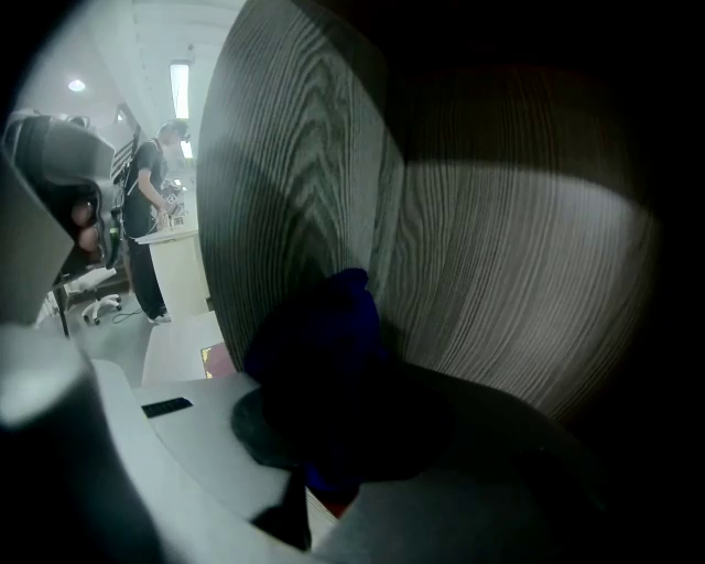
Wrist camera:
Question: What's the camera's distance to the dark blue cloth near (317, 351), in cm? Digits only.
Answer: 9.4

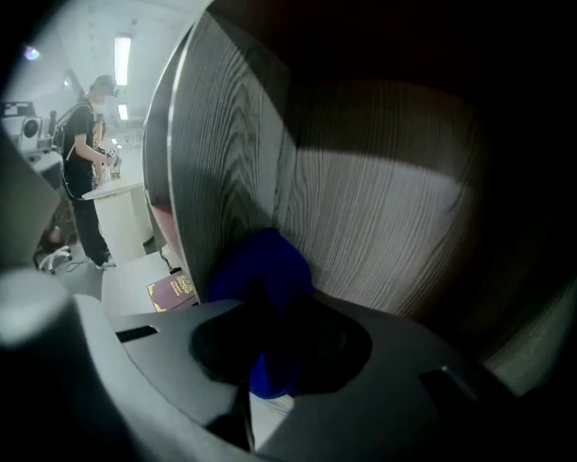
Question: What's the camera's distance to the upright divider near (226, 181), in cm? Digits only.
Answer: 9.6

